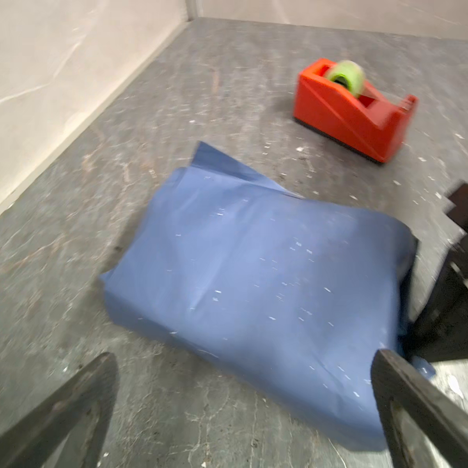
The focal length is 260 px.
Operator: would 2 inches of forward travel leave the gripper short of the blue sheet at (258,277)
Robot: Yes
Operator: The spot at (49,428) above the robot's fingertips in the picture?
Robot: No
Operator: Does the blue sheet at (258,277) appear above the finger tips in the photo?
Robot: Yes
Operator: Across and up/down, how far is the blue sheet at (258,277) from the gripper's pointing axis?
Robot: Right by 0.3 inches; down by 1.0 inches
